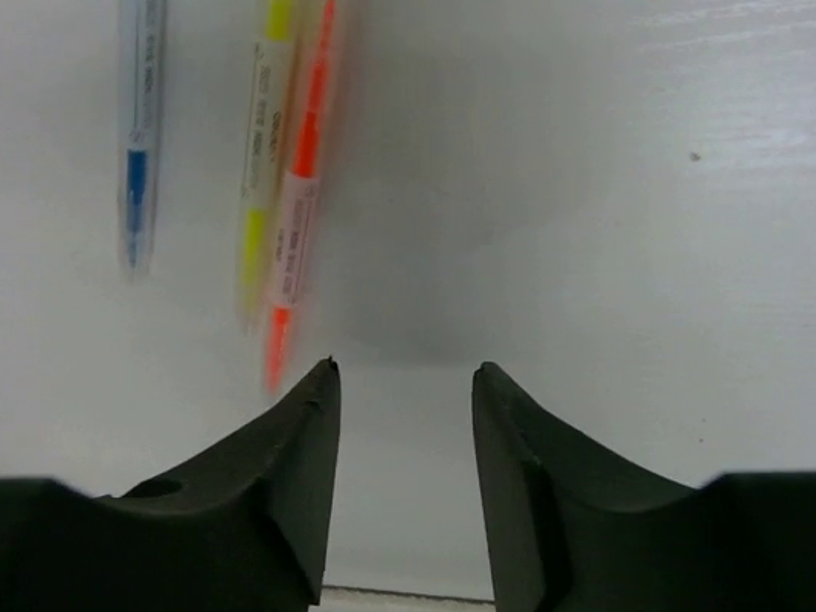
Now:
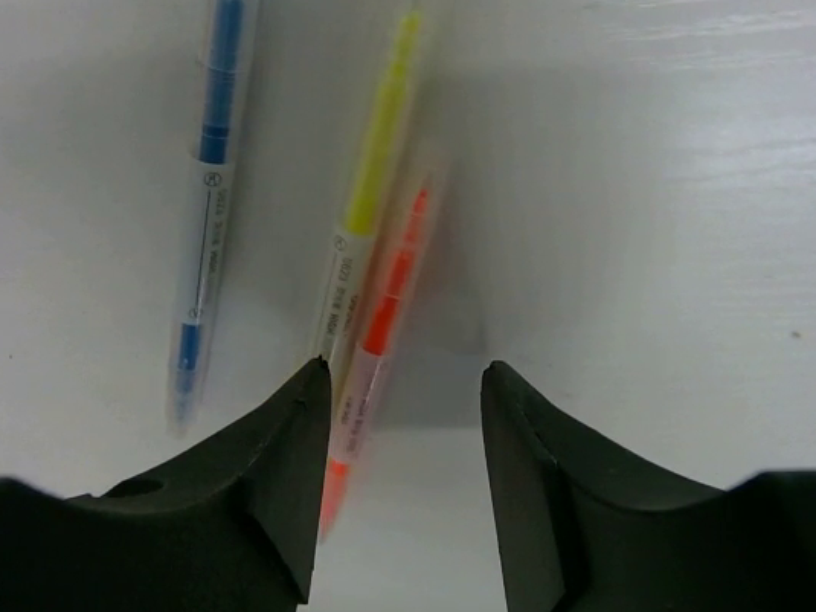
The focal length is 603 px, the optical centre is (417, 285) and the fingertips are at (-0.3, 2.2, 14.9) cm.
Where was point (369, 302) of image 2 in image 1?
[292, 120]
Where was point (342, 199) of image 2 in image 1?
[257, 4]
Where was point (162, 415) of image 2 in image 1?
[115, 260]
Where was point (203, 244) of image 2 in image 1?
[137, 61]
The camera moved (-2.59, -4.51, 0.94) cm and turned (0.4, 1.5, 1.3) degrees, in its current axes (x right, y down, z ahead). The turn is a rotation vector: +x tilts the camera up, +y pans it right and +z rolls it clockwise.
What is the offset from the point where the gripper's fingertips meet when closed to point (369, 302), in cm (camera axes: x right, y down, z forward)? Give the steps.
Match in image 1: (292, 120)
Lens distortion: small
With the camera's turn undone = (292, 120) rotated by (-0.4, -1.5, -1.3) degrees = (272, 127)
Parallax in y = 127 - 302 = -175 px
Pixels from centre = 127 - 285 = -158 px
Depth = (focal length * move down - pixels from centre * move ahead) / parallax = (603 * (-4.51) - (-158) * 0.94) / (-175) = (-2719.53 - (-148.52)) / (-175) = -2571.01 / (-175) = 14.7 cm
Right of the camera = (x - centre x) * depth / focal length = (369 - 417) * 14.7 / 603 = -1.2 cm
Down from the camera = (y - centre y) * depth / focal length = (302 - 285) * 14.7 / 603 = 0.4 cm
Offset = (right, down, depth) - fingertips = (-1.2, 0.4, 14.7) - (-0.3, 2.2, 14.9) = (-0.9, -1.8, -0.2) cm
Is that point where the fingertips would close? maybe
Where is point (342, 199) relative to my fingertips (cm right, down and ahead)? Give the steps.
Match in image 1: (257, 4)
Lens distortion: small
With the camera's turn undone = (257, 4) rotated by (-0.4, -1.5, -1.3) degrees = (234, 11)
Parallax in y = 11 - 199 = -188 px
Pixels from centre = 11 - 285 = -274 px
Depth = (focal length * move down - pixels from centre * move ahead) / parallax = (603 * (-4.51) - (-274) * 0.94) / (-188) = (-2719.53 - (-257.56)) / (-188) = -2461.97 / (-188) = 13.1 cm
Right of the camera = (x - centre x) * depth / focal length = (342 - 417) * 13.1 / 603 = -1.6 cm
Down from the camera = (y - centre y) * depth / focal length = (199 - 285) * 13.1 / 603 = -1.9 cm
Offset = (right, down, depth) - fingertips = (-1.6, -1.9, 13.1) - (-0.3, 2.2, 14.9) = (-1.3, -4.1, -1.8) cm
Is that point where the fingertips would close? no
